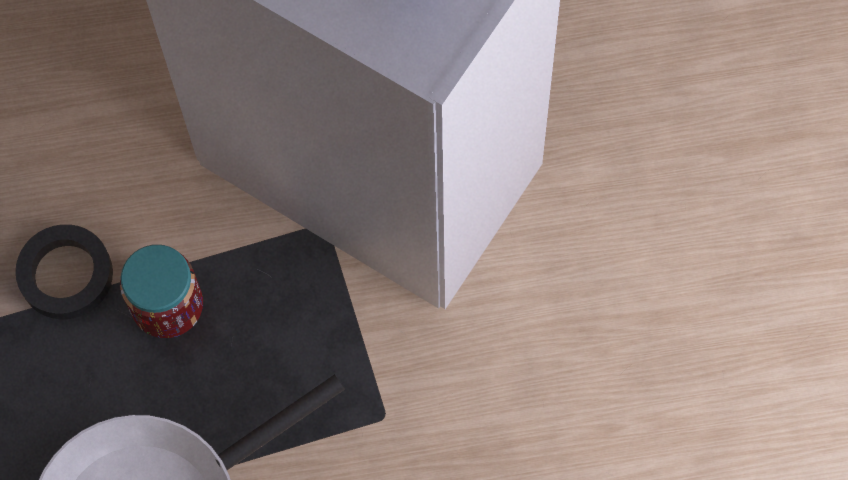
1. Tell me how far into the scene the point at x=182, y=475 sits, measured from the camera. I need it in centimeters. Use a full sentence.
The z-distance from the camera to the point at x=182, y=475 is 236 centimeters.
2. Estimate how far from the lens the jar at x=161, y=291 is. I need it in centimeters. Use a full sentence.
From where the picture was taken, the jar at x=161, y=291 is about 233 centimeters away.
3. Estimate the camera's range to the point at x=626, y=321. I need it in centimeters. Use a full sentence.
The point at x=626, y=321 has a depth from the camera of 243 centimeters.
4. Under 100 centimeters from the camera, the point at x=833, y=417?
no
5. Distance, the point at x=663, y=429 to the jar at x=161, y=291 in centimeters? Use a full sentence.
Measured point to point, the point at x=663, y=429 and the jar at x=161, y=291 are 62 centimeters apart.
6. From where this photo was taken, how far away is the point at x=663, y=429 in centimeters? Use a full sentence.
From where the picture was taken, the point at x=663, y=429 is about 238 centimeters away.
